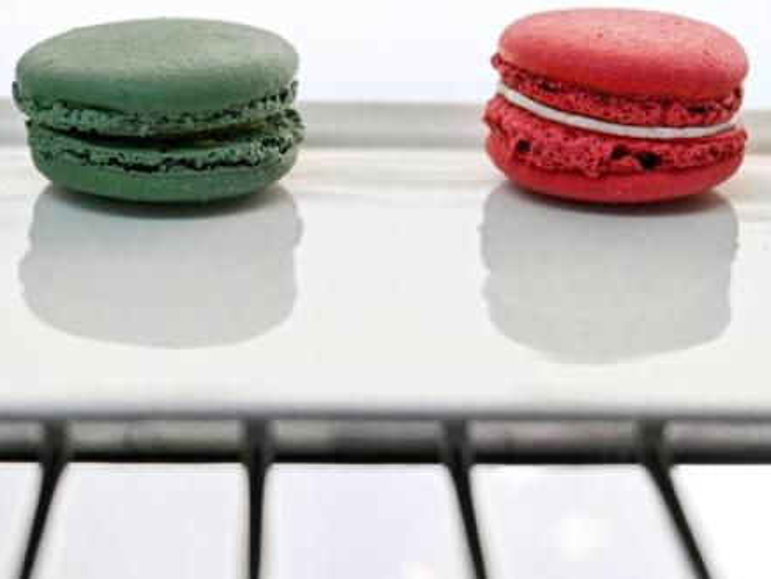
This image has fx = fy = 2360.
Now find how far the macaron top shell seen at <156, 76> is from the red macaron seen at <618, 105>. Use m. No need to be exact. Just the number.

0.07

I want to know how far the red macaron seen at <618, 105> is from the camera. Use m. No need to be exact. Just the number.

0.38

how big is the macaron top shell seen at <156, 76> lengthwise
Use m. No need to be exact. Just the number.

0.05

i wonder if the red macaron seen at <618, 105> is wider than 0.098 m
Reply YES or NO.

NO

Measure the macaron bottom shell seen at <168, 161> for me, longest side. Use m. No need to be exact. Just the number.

0.04

